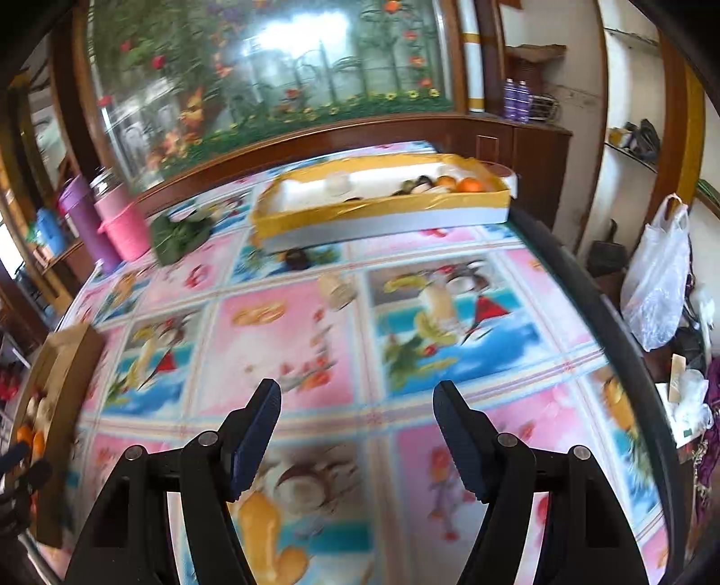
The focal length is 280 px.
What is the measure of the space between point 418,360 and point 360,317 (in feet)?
0.195

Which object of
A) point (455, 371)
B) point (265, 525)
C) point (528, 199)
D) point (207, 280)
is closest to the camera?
point (265, 525)

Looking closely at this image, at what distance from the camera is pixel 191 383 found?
0.645 ft

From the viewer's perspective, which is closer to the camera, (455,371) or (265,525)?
(265,525)

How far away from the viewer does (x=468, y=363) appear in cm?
17.6

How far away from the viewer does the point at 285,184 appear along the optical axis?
1.319 feet

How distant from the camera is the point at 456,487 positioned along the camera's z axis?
0.123 metres

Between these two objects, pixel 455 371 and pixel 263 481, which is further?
pixel 455 371

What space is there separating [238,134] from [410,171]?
1.079 m

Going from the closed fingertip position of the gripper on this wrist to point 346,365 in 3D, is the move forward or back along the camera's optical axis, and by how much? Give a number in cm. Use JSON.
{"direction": "forward", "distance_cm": 6.2}

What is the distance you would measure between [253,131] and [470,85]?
1095 millimetres

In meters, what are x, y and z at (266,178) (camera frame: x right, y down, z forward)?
(-0.172, -0.253, 0.468)

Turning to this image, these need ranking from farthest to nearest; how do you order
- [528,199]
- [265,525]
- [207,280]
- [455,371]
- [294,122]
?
1. [528,199]
2. [294,122]
3. [207,280]
4. [455,371]
5. [265,525]

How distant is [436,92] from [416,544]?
1460 millimetres

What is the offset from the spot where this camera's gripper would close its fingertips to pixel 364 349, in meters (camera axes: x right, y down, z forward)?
(0.005, -0.008, 0.069)

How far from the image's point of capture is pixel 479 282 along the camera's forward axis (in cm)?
22.5

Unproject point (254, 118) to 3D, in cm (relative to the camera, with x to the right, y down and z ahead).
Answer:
(-47.3, -89.0, 99.1)

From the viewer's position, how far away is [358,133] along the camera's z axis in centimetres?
103.4

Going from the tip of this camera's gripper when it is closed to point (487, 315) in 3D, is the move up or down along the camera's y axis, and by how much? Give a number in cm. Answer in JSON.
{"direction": "up", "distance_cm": 3.3}

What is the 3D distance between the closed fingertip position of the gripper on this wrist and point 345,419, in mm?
48

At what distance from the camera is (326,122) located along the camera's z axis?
3.377ft

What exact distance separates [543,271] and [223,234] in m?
0.417

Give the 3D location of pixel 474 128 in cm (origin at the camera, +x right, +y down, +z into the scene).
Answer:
(56.2, -86.3, 101.0)

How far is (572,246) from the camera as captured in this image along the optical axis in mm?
1157

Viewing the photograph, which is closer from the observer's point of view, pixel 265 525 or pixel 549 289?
pixel 265 525

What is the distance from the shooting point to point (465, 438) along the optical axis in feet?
0.248

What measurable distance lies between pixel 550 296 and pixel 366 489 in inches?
8.36
